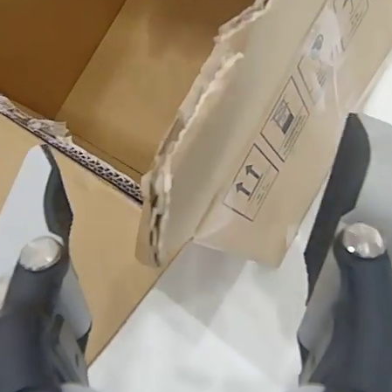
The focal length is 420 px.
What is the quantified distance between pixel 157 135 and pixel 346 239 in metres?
0.334

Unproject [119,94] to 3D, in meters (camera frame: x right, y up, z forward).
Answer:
(-0.083, 0.100, 0.430)

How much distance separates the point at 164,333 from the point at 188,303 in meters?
0.030

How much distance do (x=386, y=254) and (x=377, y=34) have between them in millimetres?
241

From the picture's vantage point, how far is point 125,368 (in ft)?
1.220

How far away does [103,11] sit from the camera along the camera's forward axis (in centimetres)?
43.9

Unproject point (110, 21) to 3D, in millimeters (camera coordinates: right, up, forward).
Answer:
(-102, 190, 453)

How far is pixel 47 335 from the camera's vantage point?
2.97 inches

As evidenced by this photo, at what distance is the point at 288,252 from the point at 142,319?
134mm

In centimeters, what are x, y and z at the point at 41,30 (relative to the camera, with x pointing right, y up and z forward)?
(-15.7, 15.8, 39.9)

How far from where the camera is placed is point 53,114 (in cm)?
45.7

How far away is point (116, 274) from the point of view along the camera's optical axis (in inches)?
8.11

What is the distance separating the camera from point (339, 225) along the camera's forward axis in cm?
8.4

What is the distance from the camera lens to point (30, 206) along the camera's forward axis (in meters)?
0.096

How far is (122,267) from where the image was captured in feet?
0.673

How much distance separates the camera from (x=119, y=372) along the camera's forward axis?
1.226 ft
